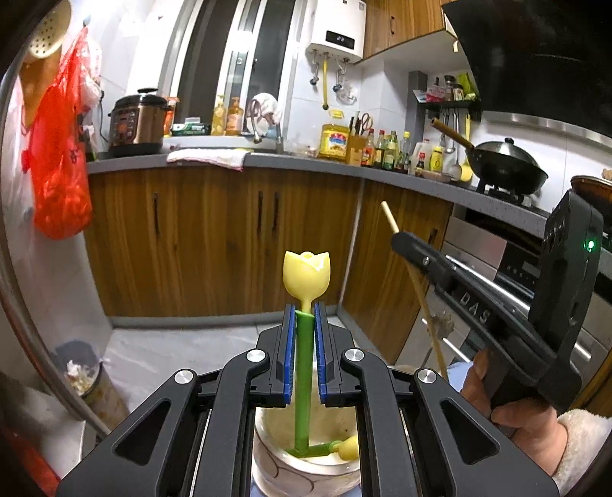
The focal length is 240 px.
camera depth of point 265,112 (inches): 40.9
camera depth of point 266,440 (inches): 3.7
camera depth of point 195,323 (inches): 39.1
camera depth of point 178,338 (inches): 36.7
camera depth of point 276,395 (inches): 2.6
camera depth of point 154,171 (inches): 26.9
